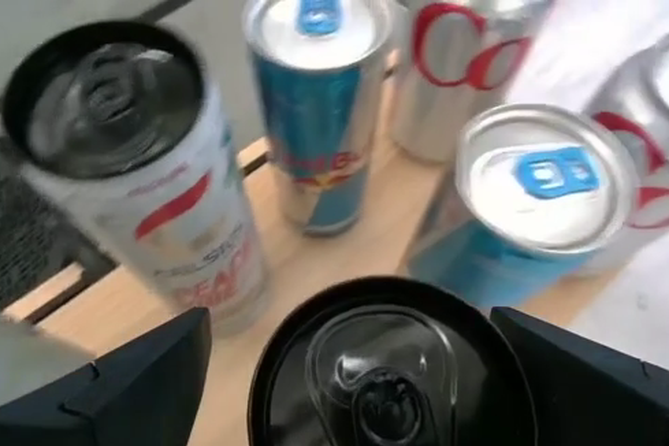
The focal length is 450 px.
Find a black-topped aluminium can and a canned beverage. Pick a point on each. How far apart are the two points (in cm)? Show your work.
Black-topped aluminium can: pixel (118, 127), depth ≈ 11.2 cm
Canned beverage: pixel (531, 205), depth ≈ 12.4 cm
Gap across the image ≈ 11.2 cm
Depth gap = 12.4 - 11.2 = 1.2 cm
Total distance = √(gap across the image² + depth gap²) = √(11.2² + 1.2²) = 11.3 cm
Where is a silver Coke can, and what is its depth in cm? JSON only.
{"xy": [668, 101], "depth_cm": 15.1}
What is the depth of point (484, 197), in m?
0.125
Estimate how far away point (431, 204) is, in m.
0.155
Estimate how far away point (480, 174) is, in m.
0.128
